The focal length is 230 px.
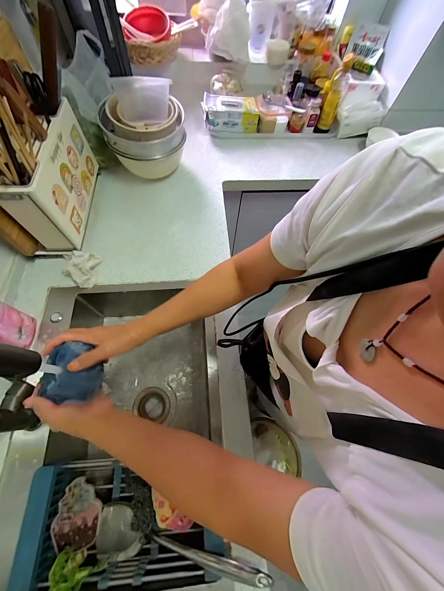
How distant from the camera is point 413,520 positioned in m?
0.145

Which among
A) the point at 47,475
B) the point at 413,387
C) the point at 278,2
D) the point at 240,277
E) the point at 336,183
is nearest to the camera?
the point at 413,387

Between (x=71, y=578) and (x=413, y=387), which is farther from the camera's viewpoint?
(x=71, y=578)

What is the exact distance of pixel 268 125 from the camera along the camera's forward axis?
3.120 feet

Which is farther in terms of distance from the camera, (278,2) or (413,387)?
(278,2)

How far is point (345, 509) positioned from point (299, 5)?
4.791 ft

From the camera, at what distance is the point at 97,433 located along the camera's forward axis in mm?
324

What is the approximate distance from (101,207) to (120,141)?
0.209 metres

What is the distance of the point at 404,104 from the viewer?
883mm

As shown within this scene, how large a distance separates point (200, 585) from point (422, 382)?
1.850 feet

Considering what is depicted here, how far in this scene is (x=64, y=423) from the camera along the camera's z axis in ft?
1.072

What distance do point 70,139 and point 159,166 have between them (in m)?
0.252

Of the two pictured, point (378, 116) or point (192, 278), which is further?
point (378, 116)

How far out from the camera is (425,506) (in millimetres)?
144

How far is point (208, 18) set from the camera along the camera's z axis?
0.888 metres

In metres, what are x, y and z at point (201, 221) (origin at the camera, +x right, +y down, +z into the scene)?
(-0.070, -0.247, 0.774)

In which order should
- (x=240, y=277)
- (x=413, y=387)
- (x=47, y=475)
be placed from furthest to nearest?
(x=47, y=475), (x=240, y=277), (x=413, y=387)

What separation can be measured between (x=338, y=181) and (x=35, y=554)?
77.6 centimetres

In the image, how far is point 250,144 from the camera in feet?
3.204

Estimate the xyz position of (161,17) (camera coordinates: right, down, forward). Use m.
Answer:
(-0.242, -1.112, 0.926)

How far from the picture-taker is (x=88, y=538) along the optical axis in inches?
18.78

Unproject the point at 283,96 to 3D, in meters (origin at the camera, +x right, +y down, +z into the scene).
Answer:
(0.256, -0.827, 0.965)

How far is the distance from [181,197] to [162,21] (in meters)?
0.802
